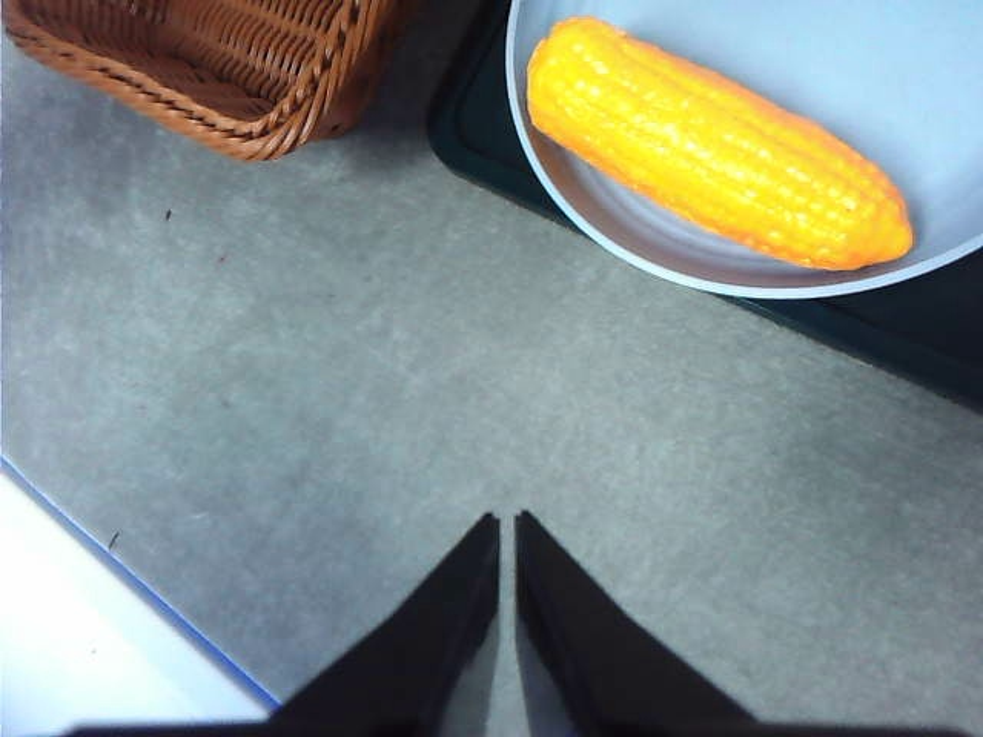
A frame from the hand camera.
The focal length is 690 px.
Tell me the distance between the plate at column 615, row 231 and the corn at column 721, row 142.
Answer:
4.6 cm
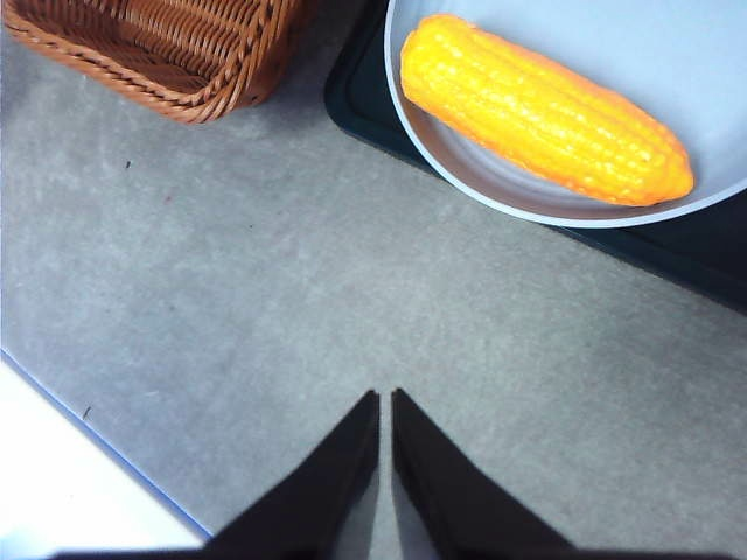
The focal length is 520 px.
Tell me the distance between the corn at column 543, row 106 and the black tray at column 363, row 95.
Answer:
11.0 cm
